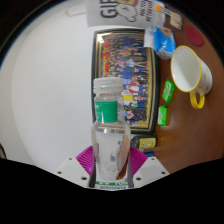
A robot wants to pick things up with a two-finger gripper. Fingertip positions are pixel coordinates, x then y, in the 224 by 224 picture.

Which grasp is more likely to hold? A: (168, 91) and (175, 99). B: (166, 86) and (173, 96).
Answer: B

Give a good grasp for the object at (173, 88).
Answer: [[167, 77], [177, 91]]

